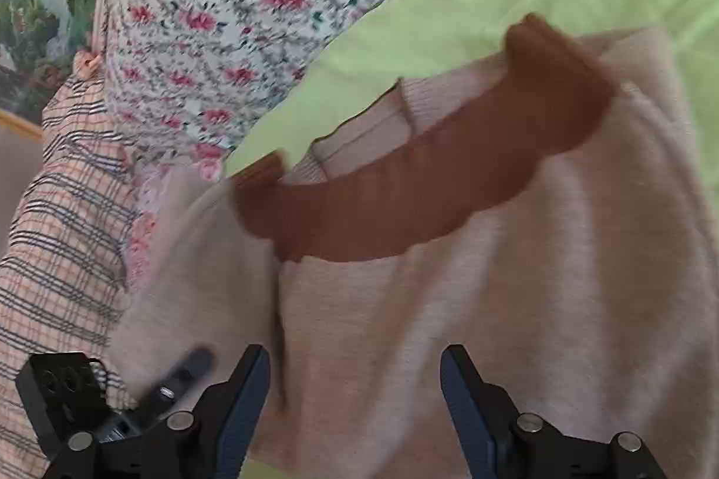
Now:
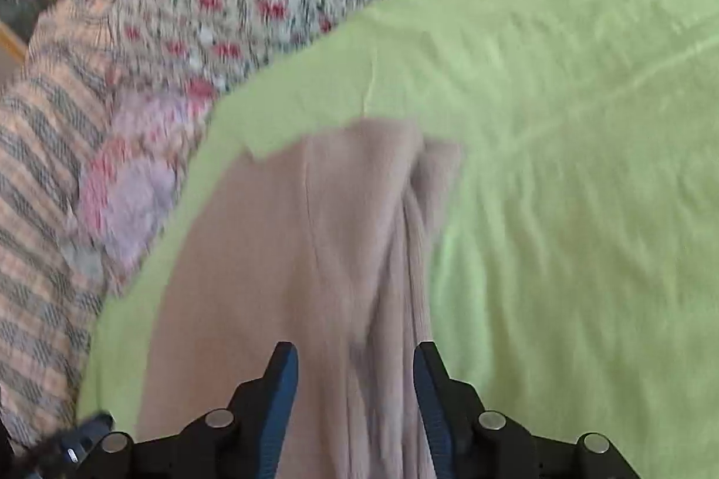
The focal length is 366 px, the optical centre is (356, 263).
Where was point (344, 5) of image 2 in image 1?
[303, 51]
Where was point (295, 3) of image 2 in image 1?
[258, 61]
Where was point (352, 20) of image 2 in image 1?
[315, 68]
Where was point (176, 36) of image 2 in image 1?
[167, 112]
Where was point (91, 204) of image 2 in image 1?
[138, 279]
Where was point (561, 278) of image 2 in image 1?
hidden
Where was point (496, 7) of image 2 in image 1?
[443, 28]
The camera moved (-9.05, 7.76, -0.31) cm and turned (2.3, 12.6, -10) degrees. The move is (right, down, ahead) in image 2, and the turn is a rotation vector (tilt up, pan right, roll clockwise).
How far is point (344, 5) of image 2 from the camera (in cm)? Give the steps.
Match in image 1: (303, 51)
Lens distortion: too large to triangulate
Depth ~ 39.4 cm
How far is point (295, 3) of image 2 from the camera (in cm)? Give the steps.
Match in image 1: (258, 61)
Lens distortion: too large to triangulate
Depth ~ 40.1 cm
